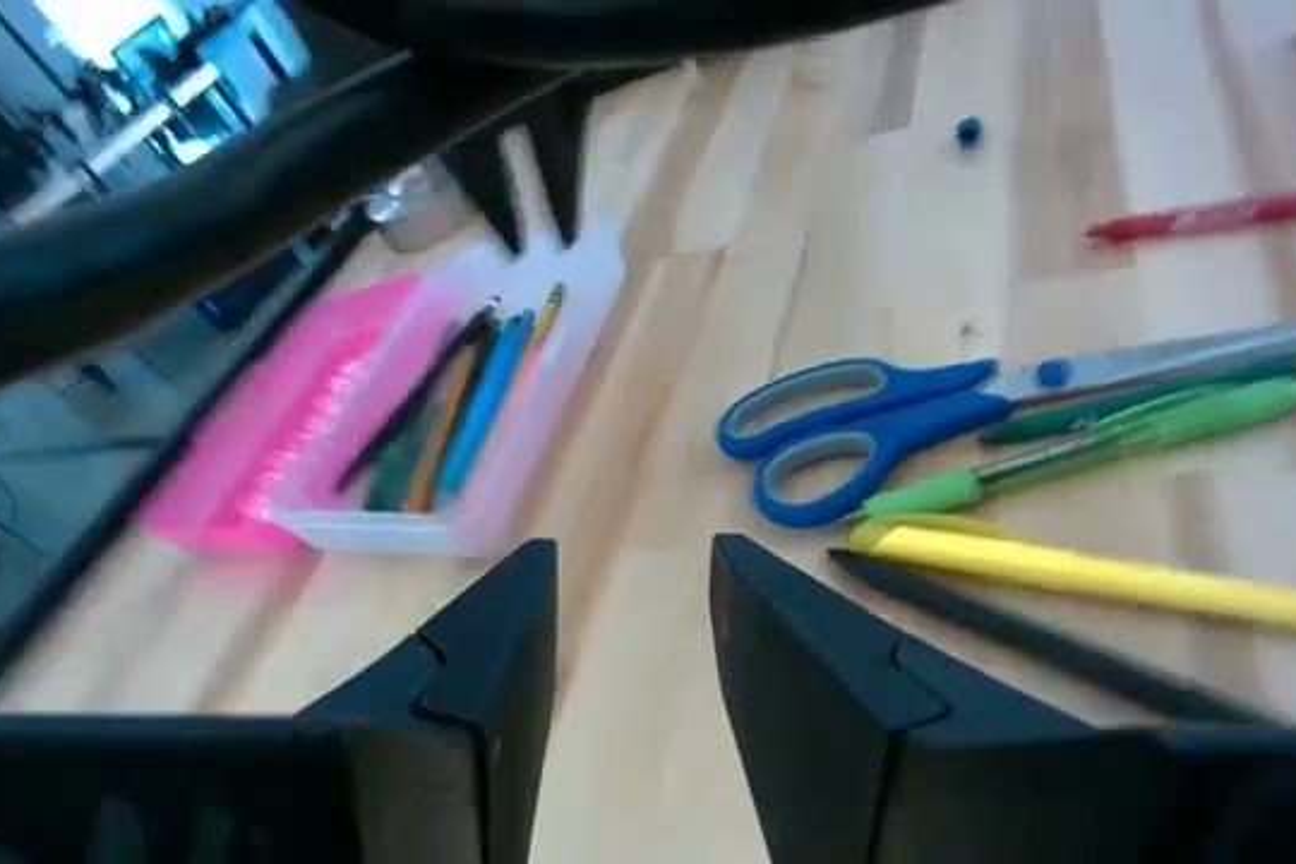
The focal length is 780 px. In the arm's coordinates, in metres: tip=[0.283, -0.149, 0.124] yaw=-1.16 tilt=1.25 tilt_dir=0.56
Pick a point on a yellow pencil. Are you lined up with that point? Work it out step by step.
Yellow pencil: pixel (1090, 572)
Where the gripper would land if lowered vertically: below the picture
Gap right in the picture ≈ 0.086 m
Gap up in the picture ≈ 0.065 m
Picture right, in the arm's axes = (cos(yaw), sin(yaw)) = (cos(-1.16), sin(-1.16)) = (0.399, -0.917)
Picture up, in the arm's axes = (-sin(yaw), cos(yaw)) = (0.917, 0.399)
Move = gap right × picture right + gap up × picture up = 0.086 × (0.399, -0.917) + 0.065 × (0.917, 0.399) = (0.094, -0.053) m
New position = tip + move = (0.283, -0.149) + (0.094, -0.053) = (0.377, -0.202) m
Length of the move = √(0.094² + (-0.053)²) = 0.108 m
Lined up (within 0.02 m)? 0.108 ≥ 0.02, so no
